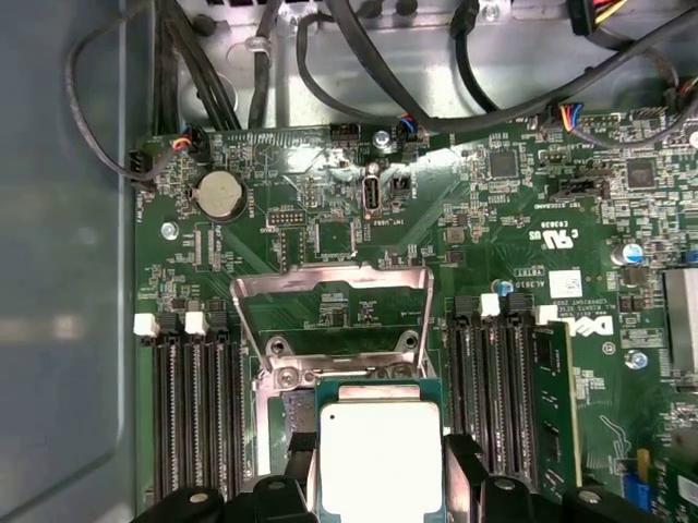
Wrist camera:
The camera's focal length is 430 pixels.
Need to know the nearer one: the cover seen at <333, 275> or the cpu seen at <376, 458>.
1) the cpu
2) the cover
1
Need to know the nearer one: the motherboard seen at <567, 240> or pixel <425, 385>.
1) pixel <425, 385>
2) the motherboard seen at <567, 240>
1
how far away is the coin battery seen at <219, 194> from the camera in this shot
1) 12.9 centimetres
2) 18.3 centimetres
2
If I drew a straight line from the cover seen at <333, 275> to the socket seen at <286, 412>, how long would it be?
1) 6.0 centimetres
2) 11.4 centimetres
1
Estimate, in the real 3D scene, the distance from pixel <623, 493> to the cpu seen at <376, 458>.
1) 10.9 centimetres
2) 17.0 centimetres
1
